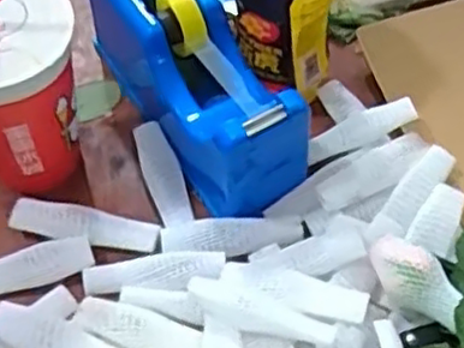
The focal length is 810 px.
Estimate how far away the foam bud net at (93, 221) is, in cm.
51.2
